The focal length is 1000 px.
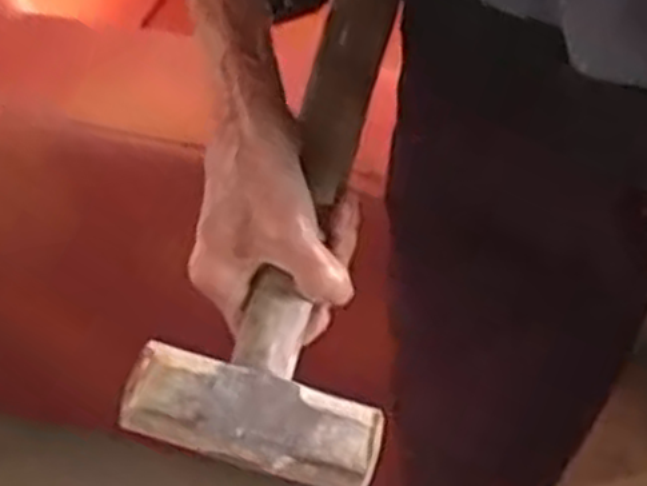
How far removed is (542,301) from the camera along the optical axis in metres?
0.681

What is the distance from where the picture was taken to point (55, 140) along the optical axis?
44.92 inches

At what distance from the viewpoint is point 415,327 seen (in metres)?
0.637

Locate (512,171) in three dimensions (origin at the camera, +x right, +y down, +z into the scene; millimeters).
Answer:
(126, -47, 669)

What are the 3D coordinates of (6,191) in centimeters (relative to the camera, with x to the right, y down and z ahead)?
(-34.7, -5.5, 111.4)

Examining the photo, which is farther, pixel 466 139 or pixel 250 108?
pixel 466 139

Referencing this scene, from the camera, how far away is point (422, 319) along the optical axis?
640 millimetres

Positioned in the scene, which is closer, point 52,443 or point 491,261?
point 491,261

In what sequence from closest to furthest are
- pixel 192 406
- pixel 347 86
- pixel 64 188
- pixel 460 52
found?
pixel 192 406
pixel 347 86
pixel 460 52
pixel 64 188

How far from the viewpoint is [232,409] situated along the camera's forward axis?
460 mm

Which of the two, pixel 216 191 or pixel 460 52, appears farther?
pixel 460 52

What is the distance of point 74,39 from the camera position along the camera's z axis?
1110 mm

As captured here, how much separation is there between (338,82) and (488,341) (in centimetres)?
22.6

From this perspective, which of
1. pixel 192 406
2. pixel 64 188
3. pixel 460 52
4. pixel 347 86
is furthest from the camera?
pixel 64 188

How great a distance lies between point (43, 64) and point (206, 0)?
2.161 feet

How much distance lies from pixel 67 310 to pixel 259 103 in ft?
2.720

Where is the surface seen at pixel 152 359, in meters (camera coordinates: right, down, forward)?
(-0.079, 0.054, 0.464)

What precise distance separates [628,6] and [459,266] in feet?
0.885

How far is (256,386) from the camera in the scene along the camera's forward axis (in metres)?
0.465

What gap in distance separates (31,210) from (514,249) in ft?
2.180

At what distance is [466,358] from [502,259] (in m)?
0.071

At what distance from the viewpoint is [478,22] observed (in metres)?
0.640

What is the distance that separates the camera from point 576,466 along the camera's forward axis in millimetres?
754
